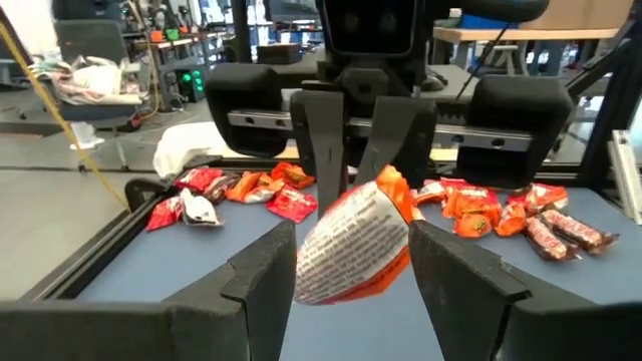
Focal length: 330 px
The overall length of the orange candy wrapper at (353, 259) works out to 2.3 inches.
The orange candy wrapper at (353, 259) is approximately 1.4 inches in width.
